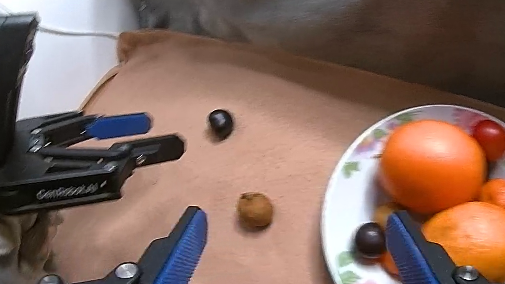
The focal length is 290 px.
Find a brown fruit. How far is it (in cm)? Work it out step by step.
Position in the image: (254, 210)
Endpoints: (236, 211), (274, 211)
Span in the image = 274 - 236 = 38 px
True span ≈ 3.0 cm
Distance = focal length · true span / span in the image = 290 · 3.0 / 38 = 22.9 cm
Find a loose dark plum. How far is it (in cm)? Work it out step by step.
Position in the image: (220, 123)
Endpoints: (216, 109), (226, 138)
Span in the image = √((226 - 216)² + (138 - 109)²) = 31 px
True span ≈ 3.1 cm
Distance = focal length · true span / span in the image = 290 · 3.1 / 31 = 29.0 cm
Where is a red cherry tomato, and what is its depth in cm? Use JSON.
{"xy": [491, 134], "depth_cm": 17.7}
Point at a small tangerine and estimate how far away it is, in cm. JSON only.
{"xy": [500, 195], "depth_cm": 16.1}
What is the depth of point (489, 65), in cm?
18.6
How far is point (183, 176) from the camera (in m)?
0.277
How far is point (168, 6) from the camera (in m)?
0.369
